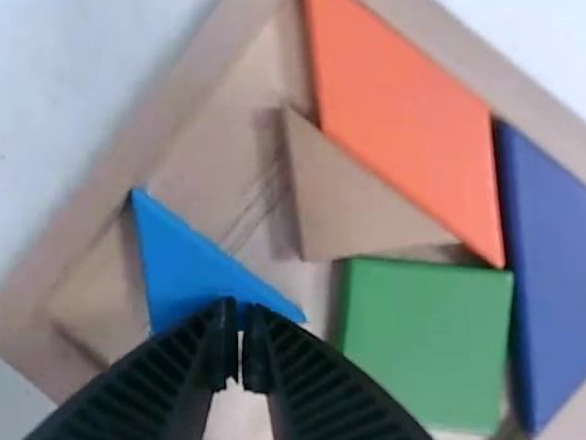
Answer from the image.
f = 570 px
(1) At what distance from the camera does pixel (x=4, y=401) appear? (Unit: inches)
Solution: 5.2 in
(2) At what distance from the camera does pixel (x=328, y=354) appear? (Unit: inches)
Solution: 4.0 in
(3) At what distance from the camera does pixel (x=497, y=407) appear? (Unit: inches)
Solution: 4.9 in
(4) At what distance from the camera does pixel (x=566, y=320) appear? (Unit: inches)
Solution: 4.9 in
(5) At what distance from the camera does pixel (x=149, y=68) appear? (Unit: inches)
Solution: 5.0 in
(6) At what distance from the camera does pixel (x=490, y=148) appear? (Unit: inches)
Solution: 4.8 in
